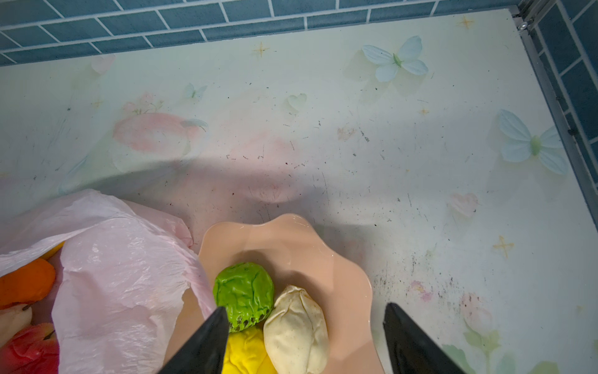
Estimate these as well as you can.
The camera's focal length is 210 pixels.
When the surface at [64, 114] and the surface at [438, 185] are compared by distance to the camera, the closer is the surface at [438, 185].
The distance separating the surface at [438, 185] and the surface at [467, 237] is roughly 75 mm.
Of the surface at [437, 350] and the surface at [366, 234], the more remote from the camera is the surface at [366, 234].
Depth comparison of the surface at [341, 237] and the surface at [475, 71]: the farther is the surface at [475, 71].
